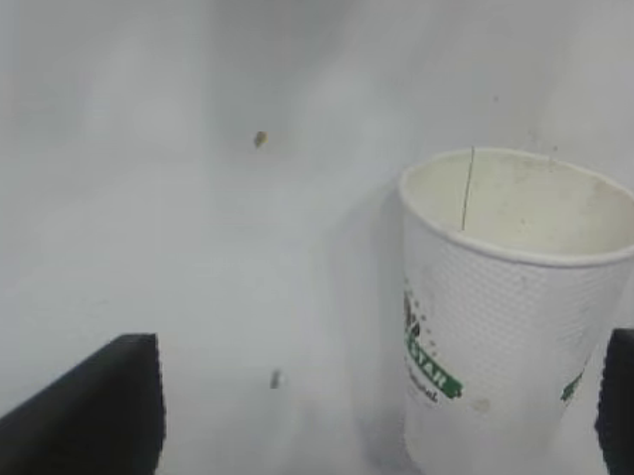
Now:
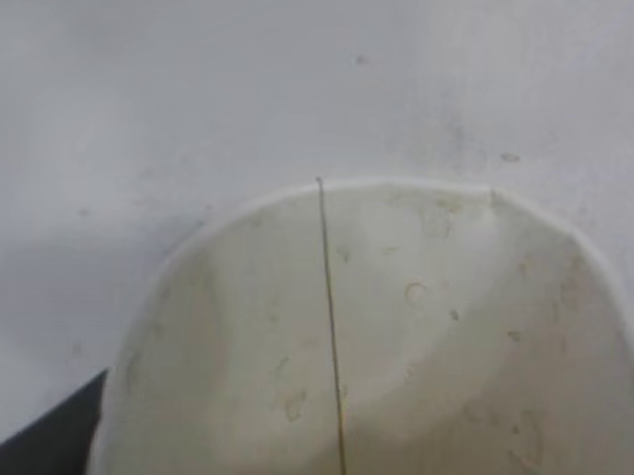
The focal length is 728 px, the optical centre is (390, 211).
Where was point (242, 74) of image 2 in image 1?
[413, 105]
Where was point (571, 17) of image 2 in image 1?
[583, 87]
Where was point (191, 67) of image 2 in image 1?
[388, 100]
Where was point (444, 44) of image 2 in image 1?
[517, 97]
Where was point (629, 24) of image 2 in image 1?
[611, 93]
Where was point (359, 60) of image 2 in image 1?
[473, 102]
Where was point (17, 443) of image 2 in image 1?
on the gripper
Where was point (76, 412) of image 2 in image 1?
on the gripper
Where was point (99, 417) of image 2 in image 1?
on the gripper
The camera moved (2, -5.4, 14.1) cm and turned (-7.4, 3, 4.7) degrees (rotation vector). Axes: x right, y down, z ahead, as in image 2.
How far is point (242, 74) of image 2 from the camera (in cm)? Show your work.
In image 1: (413, 105)
Lens distortion: small
Without the rotation = (413, 105) rotated by (7.4, -3, -4.7) degrees = (362, 7)
Parallax in x = 362 - 242 = 120 px
Pixels from centre = 362 - 390 = -28 px
Depth = (focal length · move right - pixels from centre · move ahead) / parallax = (728 · 2 - (-28) · 14.1) / 120 = (1456 - (-394.8)) / 120 = 1850.8 / 120 = 15.4 cm
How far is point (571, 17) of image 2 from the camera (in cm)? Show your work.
In image 1: (583, 87)
Lens distortion: small
Without the rotation = (583, 87) rotated by (7.4, -3, -4.7) degrees = (533, -25)
Parallax in y = -25 - 17 = -42 px
Pixels from centre = -25 - 211 = -236 px
Depth = (focal length · move down - pixels from centre · move ahead) / parallax = (728 · (-5.4) - (-236) · 14.1) / (-42) = (-3931.2 - (-3327.6)) / (-42) = -603.6 / (-42) = 14.4 cm
